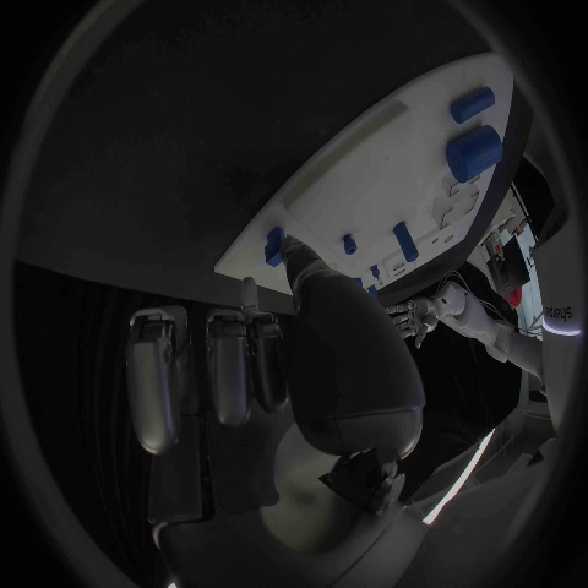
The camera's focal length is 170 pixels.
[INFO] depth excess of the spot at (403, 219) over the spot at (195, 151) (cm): 7
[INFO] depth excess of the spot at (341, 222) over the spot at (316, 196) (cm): 3
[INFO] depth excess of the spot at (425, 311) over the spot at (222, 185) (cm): 27
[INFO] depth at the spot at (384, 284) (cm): 39
